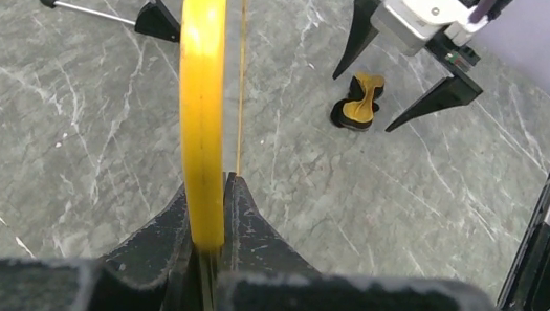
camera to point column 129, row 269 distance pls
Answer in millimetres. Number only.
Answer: 71
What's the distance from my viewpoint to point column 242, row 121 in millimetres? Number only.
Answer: 435
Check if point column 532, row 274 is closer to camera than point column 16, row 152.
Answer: No
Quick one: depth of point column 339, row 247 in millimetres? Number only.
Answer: 400
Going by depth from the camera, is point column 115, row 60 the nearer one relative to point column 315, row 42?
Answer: Yes
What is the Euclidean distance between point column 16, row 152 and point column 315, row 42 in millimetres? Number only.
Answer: 344
